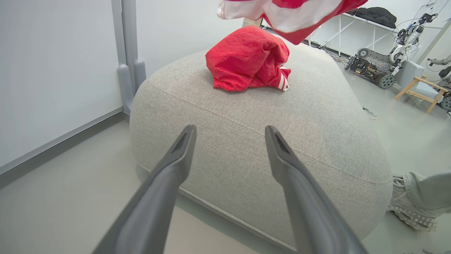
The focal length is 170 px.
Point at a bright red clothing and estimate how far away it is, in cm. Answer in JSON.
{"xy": [247, 60], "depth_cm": 30.5}
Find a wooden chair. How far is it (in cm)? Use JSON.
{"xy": [419, 88], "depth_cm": 198.2}
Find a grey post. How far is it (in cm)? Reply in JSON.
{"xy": [127, 70], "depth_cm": 56.6}
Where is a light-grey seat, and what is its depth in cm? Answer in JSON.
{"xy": [247, 123], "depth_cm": 30.1}
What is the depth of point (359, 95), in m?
1.854
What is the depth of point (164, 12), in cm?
61.0
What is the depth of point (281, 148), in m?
0.088
